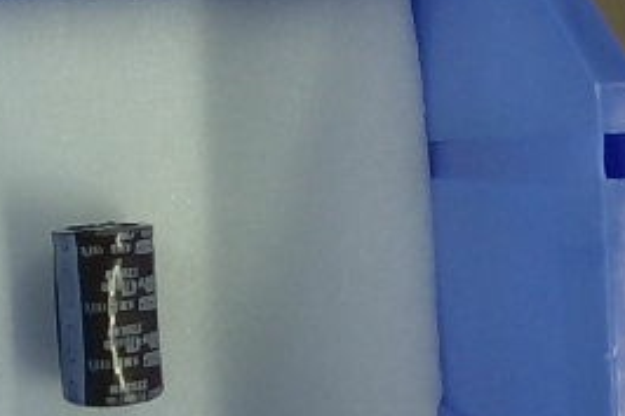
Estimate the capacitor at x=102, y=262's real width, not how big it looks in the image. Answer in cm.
I'd say 3.1 cm.
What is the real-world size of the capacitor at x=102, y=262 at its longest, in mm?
Somewhere around 53 mm.
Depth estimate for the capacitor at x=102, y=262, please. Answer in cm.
I'd say 31.5 cm.
